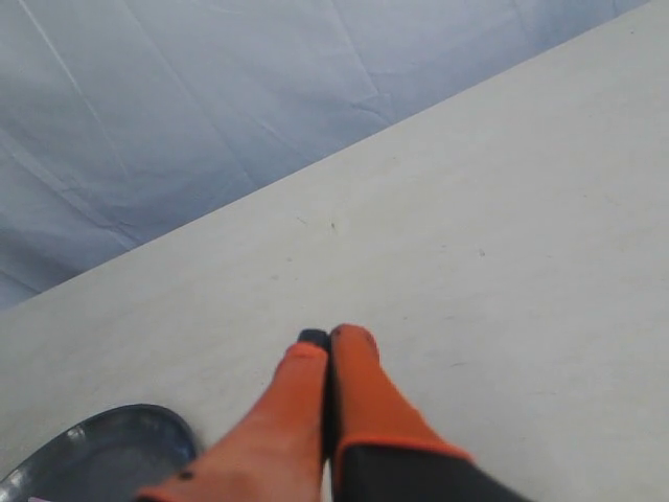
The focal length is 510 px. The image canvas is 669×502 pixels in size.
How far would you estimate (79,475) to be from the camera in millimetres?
417

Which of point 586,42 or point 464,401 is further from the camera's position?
point 586,42

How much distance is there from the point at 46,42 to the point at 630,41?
73.8cm

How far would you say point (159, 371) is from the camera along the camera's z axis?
0.485 meters

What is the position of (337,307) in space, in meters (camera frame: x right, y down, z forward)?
(0.004, 0.066, 0.435)

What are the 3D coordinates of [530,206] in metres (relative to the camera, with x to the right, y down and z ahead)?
(0.161, -0.019, 0.420)

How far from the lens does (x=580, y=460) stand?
0.835ft

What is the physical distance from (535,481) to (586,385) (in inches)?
2.39

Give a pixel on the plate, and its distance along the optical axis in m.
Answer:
[104,450], 0.427 m

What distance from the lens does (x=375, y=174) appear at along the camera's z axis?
595mm

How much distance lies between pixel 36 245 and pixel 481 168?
0.784 m

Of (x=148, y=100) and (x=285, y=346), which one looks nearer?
(x=285, y=346)

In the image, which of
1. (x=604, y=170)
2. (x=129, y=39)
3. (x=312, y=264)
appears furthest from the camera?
(x=129, y=39)

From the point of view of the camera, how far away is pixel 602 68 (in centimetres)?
54.0

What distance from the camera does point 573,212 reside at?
1.285ft

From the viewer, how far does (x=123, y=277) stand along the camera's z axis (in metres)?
0.704

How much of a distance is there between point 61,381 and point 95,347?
0.152ft

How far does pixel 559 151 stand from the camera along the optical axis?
46.1 cm
